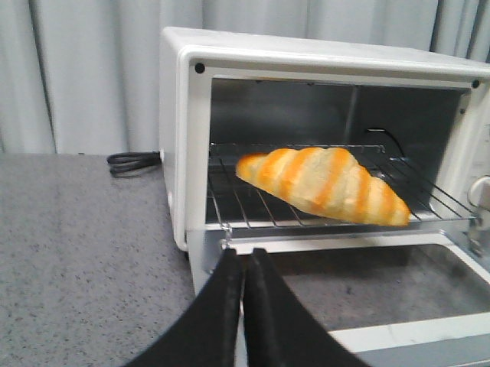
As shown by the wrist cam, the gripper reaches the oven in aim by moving down.
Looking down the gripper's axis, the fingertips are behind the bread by 18 cm.
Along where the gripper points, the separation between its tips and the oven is 19 cm.
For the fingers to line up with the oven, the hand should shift 15 cm right.
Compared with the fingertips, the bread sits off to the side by 7 cm right.
